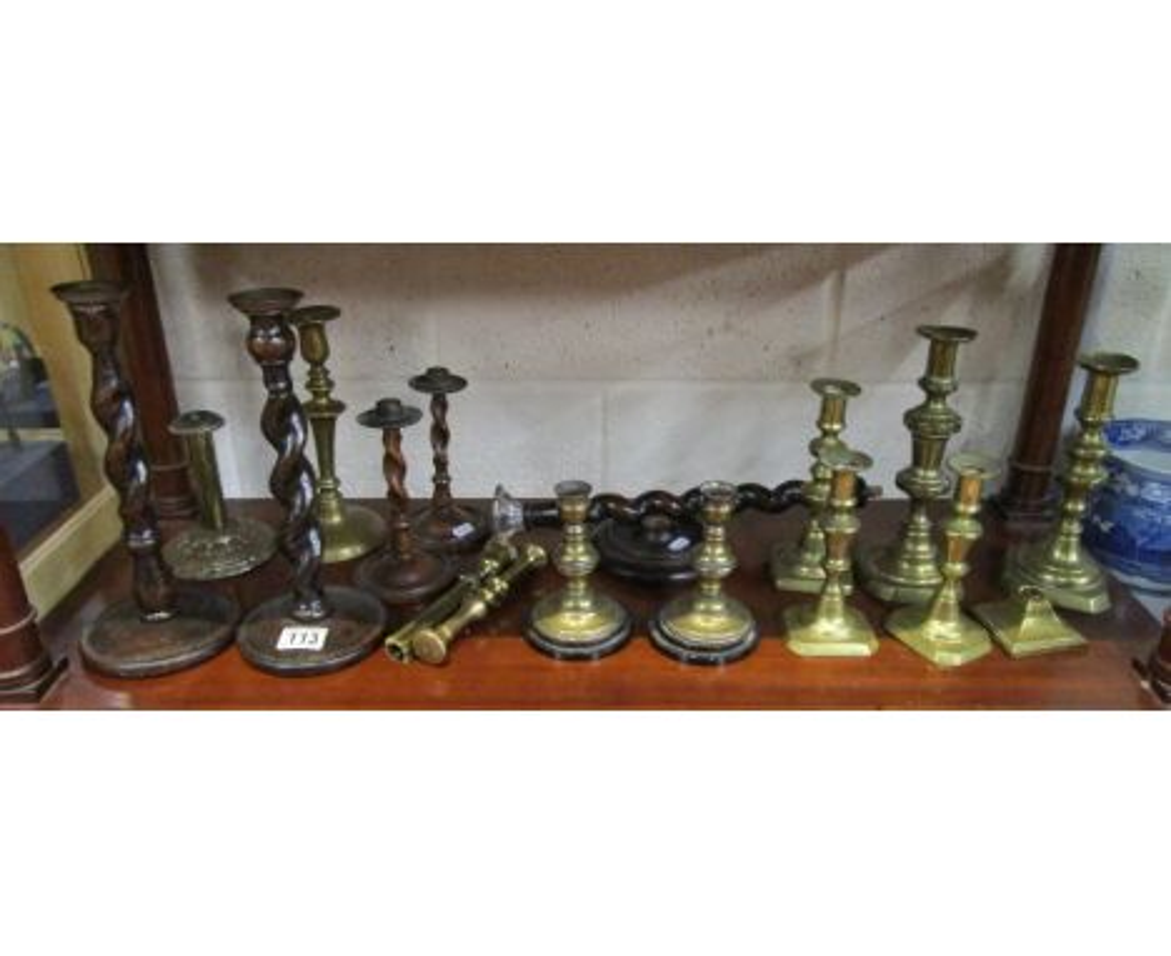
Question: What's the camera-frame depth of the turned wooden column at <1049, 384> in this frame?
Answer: Around 4.6 feet.

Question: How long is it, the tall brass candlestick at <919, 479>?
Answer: Around 0.9 feet.

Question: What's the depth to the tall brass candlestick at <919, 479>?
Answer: Around 4.1 feet.

